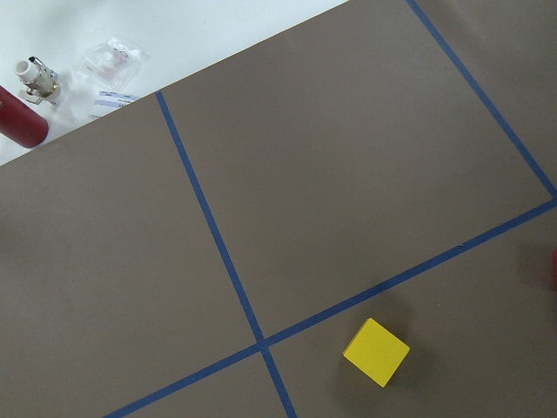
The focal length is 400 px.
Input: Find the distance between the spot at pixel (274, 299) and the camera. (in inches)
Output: It's 19.7 inches away.
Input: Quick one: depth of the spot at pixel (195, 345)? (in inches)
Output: 19.6 inches or so.
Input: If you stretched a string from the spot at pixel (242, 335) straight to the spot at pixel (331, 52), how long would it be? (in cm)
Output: About 41.6 centimetres apart.
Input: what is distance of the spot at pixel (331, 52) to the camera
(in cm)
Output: About 59.3 centimetres from the camera.
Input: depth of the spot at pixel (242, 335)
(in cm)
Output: Maybe 49.4 centimetres.
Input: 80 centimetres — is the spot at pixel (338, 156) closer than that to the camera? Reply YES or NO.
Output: YES
